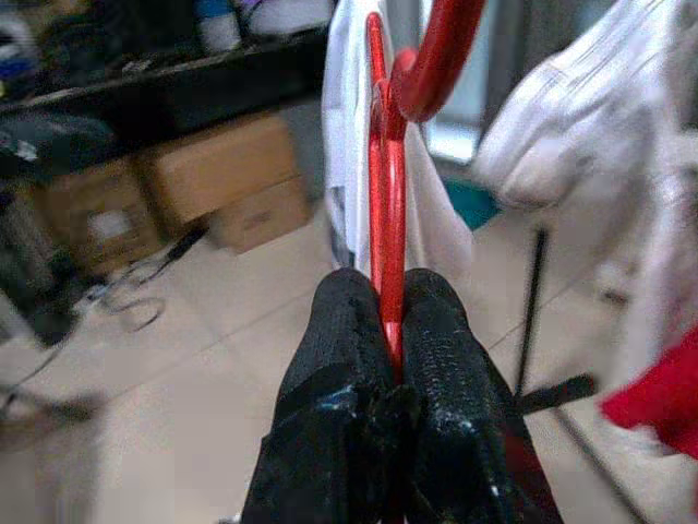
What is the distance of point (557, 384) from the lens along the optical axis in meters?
0.907

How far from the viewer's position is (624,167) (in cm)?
38.6

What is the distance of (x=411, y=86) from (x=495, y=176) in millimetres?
457

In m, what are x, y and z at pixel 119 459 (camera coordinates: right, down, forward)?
(-0.498, 0.432, 0.951)

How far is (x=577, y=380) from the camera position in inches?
35.58

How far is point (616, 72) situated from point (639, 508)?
728 mm

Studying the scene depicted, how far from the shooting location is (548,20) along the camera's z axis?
1.055 metres

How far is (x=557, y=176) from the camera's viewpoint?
438 millimetres

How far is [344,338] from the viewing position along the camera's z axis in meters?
0.067

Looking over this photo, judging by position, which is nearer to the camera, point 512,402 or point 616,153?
point 512,402

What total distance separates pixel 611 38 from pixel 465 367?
405mm

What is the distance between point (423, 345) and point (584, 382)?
3.233 ft

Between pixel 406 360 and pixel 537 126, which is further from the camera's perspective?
pixel 537 126

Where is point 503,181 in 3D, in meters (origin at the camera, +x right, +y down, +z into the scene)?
(0.170, -0.085, 0.489)

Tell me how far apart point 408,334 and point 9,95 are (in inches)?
53.31

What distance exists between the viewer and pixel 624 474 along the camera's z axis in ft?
2.534

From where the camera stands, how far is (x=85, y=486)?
91.4 centimetres

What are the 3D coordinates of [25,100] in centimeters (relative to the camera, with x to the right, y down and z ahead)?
(-76.3, -37.1, 103.4)

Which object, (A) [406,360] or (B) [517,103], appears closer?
(A) [406,360]

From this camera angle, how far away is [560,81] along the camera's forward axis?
0.398 metres

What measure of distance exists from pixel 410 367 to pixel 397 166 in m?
0.039
